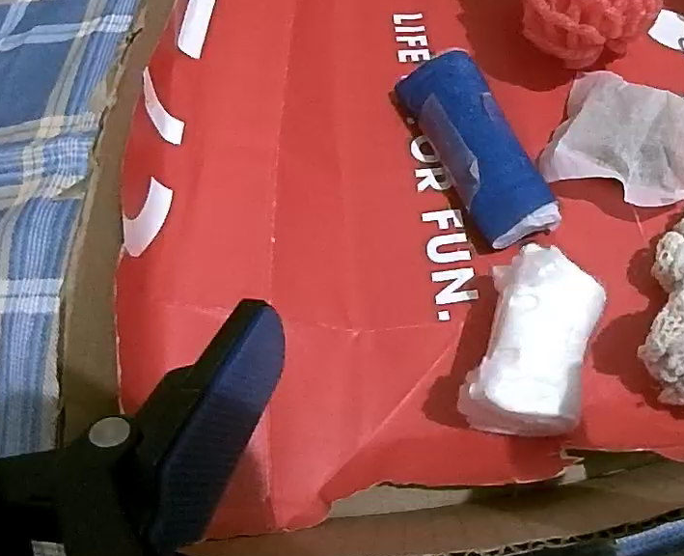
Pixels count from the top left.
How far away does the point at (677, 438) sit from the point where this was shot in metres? 0.129m.
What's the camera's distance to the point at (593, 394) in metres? 0.147m.
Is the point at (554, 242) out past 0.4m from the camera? Nope.
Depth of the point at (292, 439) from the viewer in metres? 0.148m.
